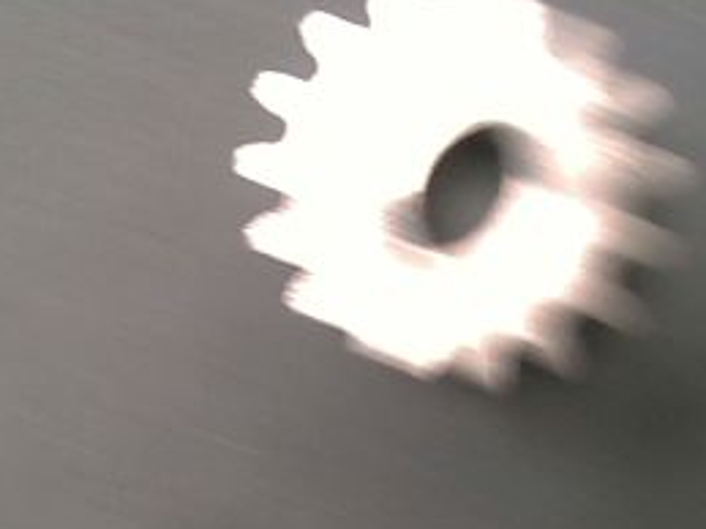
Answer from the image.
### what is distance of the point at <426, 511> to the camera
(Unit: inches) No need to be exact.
5in

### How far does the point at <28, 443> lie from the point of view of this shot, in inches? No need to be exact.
6in

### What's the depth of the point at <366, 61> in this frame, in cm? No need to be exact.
11cm

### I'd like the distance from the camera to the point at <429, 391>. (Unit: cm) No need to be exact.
14cm

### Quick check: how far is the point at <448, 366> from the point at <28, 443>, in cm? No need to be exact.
6cm

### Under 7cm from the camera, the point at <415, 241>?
No

